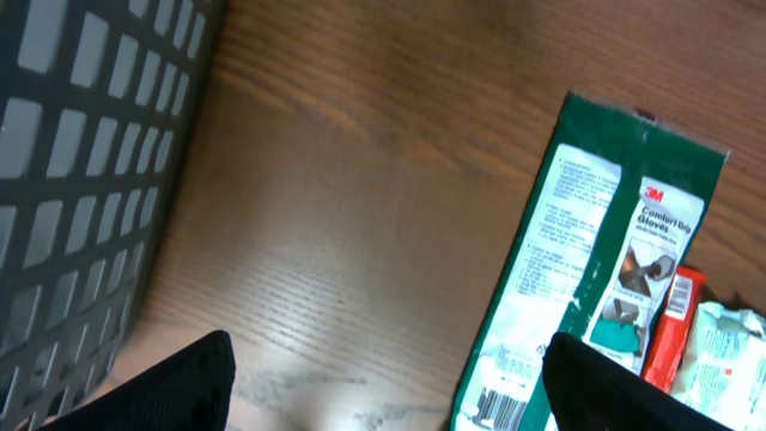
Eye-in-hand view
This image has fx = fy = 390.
What is the forward (approach-axis) distance from the jaw tips to the red snack packet, in m? Round it. Tell me briefly.
About 0.16 metres along the axis.
In which direction and by how much should the end effector translate sideways to align with the red snack packet, in m? Round it. Tell me briefly.
That's 0.22 metres to the right.
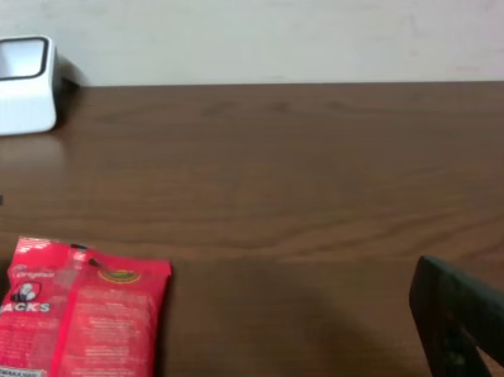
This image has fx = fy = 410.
What is the forward (approach-axis) distance from the jaw tips to the red snack packet, in m? Round it. Tell me briefly.
About 0.10 metres along the axis.
In which direction and by how much should the end effector translate sideways to align with the red snack packet, in m? Round it. Tell me briefly.
That's 0.07 metres to the left.
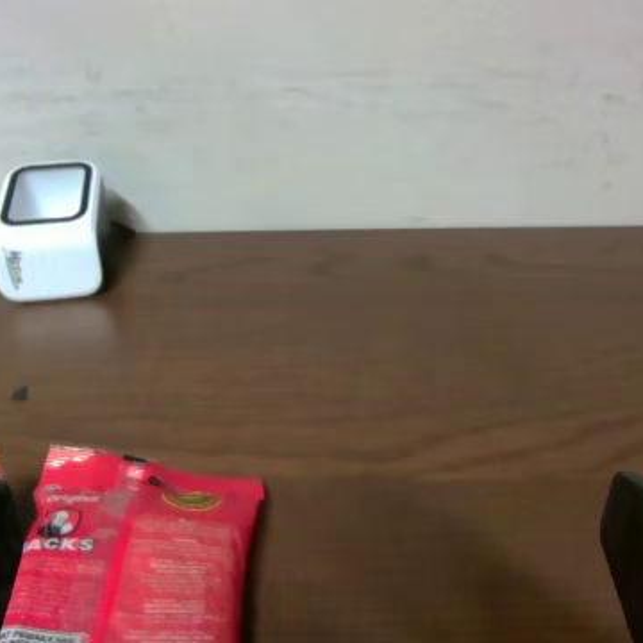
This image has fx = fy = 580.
What is the forward (approach-axis) distance from the jaw tips to the red snack packet, in m? Round it. Tell me briefly.
About 0.10 metres along the axis.
In which direction and by how much should the end effector translate sideways to align with the red snack packet, in m? Round it. Tell me briefly.
That's 0.07 metres to the left.
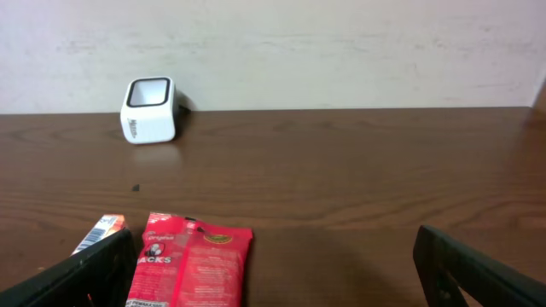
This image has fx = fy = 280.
What is the forward (approach-axis) distance from the jaw tips to the red snack packet at pixel <190, 267>, in m? Round it. Tell me briefly.
About 0.10 metres along the axis.
In which direction and by how much should the end effector translate sideways to align with the red snack packet at pixel <190, 267>, in m? Round it. Tell me briefly.
That's 0.07 metres to the left.
